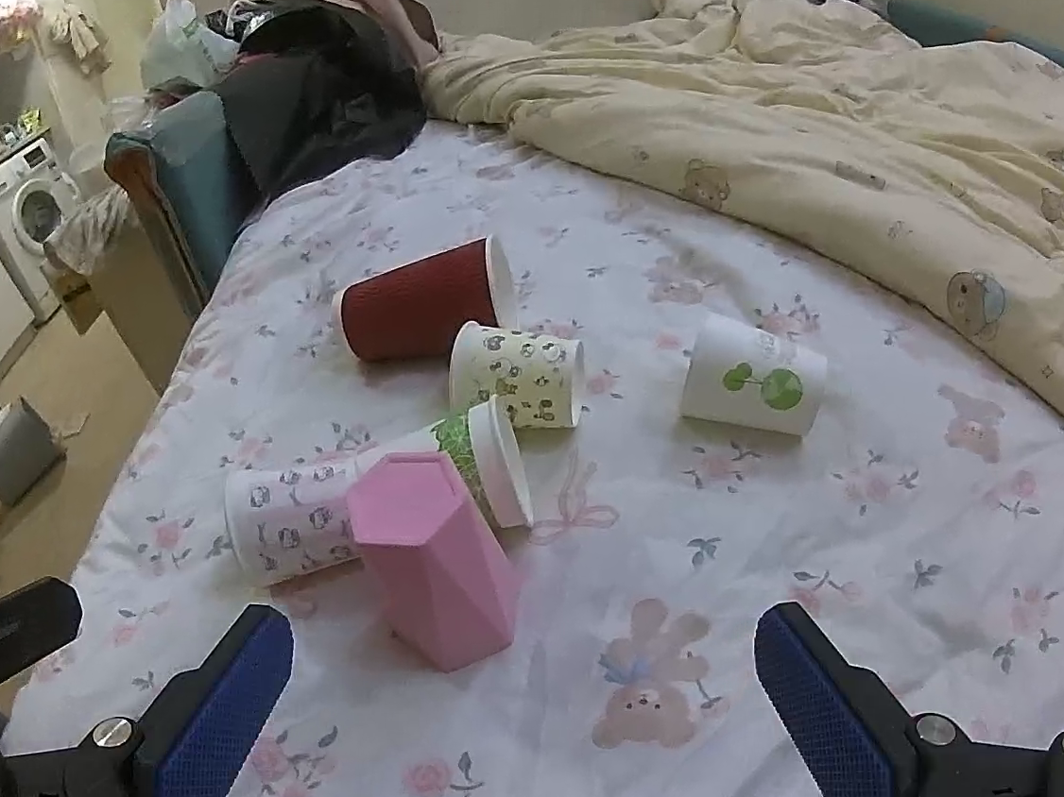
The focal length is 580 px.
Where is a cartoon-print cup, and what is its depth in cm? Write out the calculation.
Position in the image: (533, 374)
Edge pixels: (451, 366), (584, 390)
Apparent size = √((584 − 451)² + (390 − 366)²) = 135 px
True size ≈ 7.9 cm
Distance = focal length × true size / apparent size = 580 × 7.9 / 135 = 33.9 cm
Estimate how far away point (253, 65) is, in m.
0.71
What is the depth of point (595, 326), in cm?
44.5
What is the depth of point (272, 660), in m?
0.10
